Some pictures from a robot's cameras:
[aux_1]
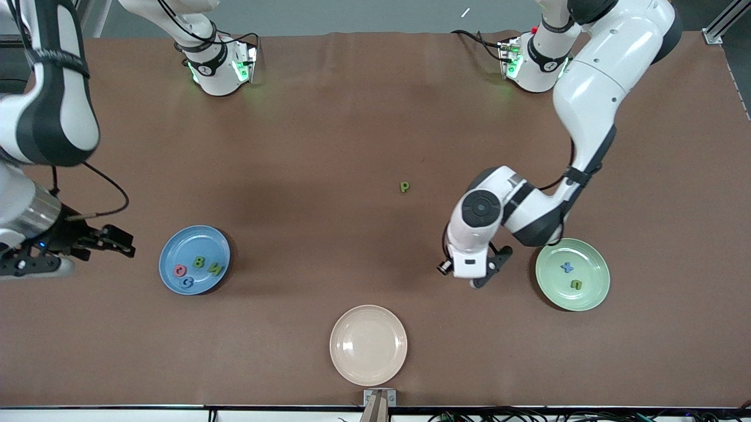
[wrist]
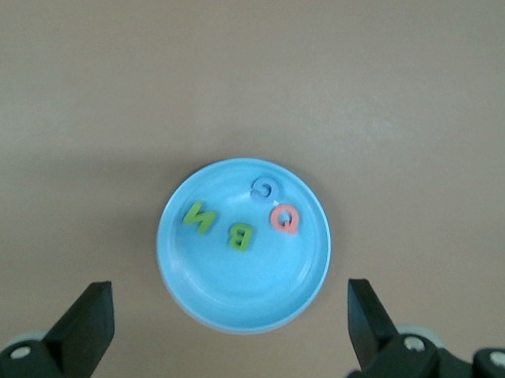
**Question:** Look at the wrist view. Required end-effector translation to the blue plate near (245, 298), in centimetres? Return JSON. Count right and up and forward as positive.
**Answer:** {"right_cm": 0.0, "up_cm": -15.9, "forward_cm": 28.9}

